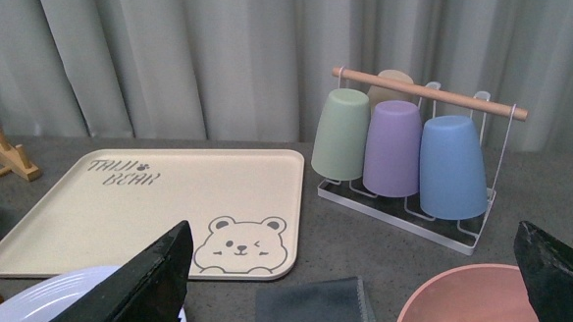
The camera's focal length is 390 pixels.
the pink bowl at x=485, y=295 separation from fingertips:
303 mm
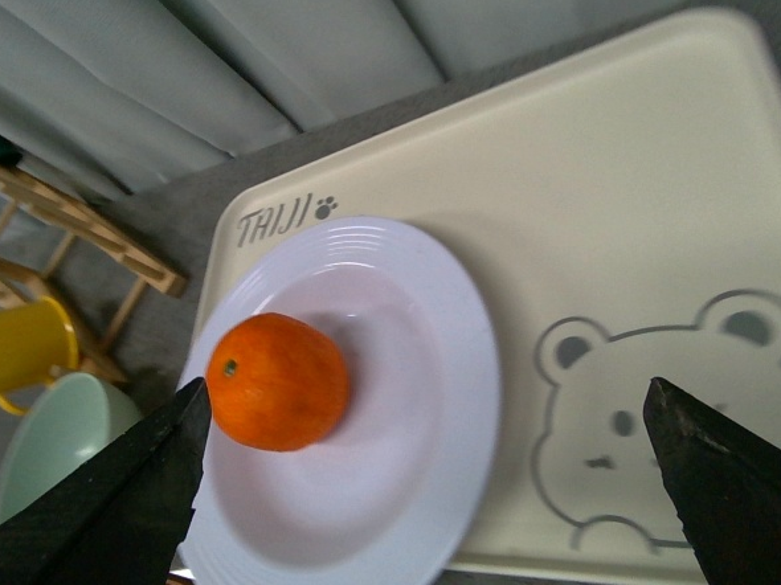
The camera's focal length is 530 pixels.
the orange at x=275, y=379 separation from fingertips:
164 mm
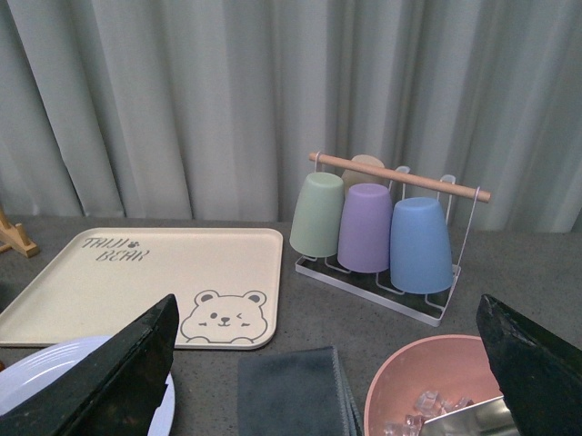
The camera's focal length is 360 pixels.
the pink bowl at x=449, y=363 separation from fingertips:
302 mm
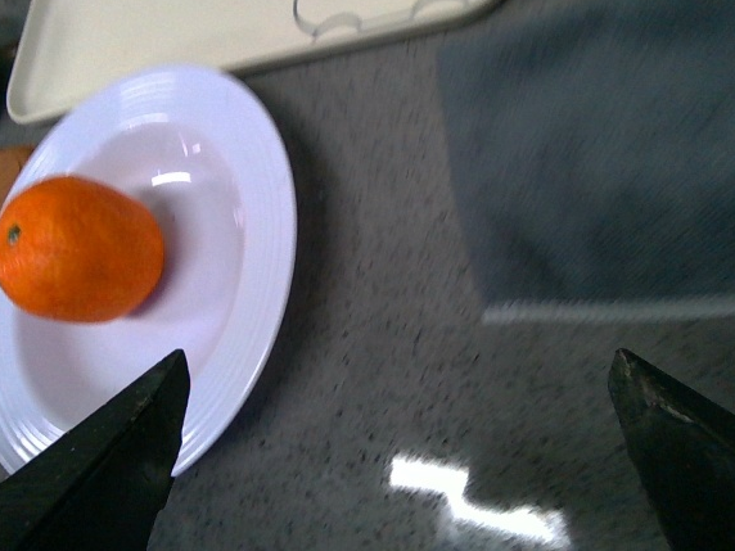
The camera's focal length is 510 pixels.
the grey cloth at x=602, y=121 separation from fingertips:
133 mm
